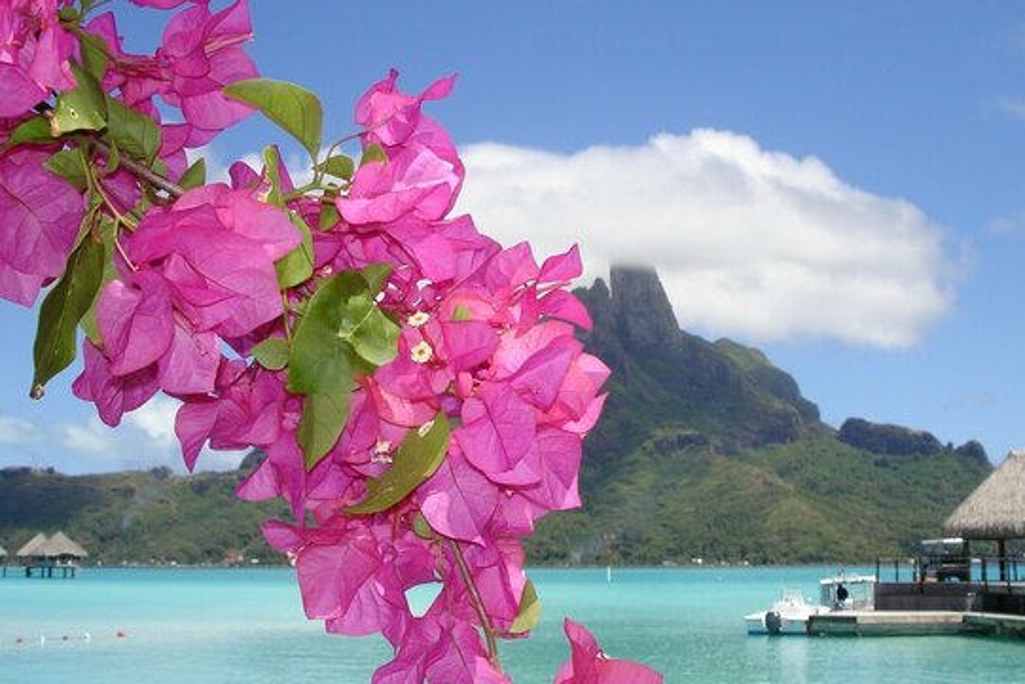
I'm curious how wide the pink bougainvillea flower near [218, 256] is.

48 mm

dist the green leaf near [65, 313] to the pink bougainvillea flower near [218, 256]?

49 mm

